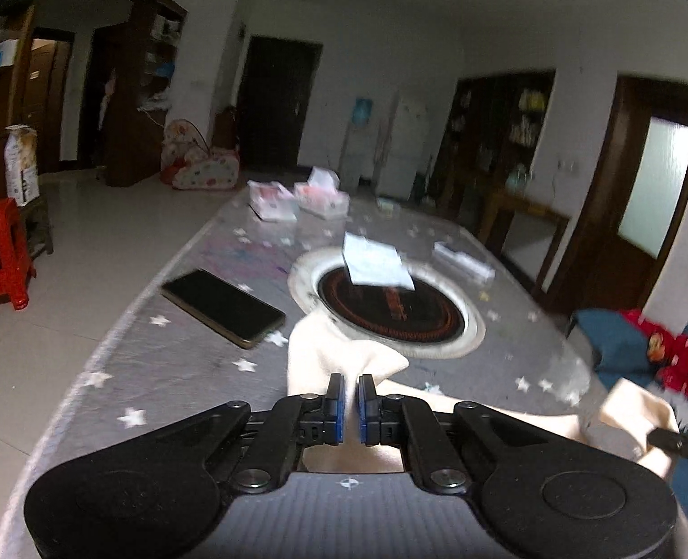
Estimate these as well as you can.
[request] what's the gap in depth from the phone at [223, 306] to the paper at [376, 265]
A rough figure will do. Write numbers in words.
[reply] Two hundred twenty-four millimetres.
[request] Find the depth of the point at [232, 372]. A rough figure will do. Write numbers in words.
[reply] Three hundred seven millimetres.
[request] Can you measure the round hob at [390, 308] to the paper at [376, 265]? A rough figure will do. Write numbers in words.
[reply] One hundred thirty-three millimetres.
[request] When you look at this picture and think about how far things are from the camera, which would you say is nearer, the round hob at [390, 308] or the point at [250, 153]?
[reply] The round hob at [390, 308].
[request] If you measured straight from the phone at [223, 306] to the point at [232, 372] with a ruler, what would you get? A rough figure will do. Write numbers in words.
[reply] One hundred five millimetres.
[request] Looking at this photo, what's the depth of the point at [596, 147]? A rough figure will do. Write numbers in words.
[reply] One thousand eight hundred sixty millimetres.
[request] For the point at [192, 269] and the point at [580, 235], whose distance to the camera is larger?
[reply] The point at [580, 235].
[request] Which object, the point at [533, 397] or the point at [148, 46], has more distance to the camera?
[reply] The point at [148, 46].
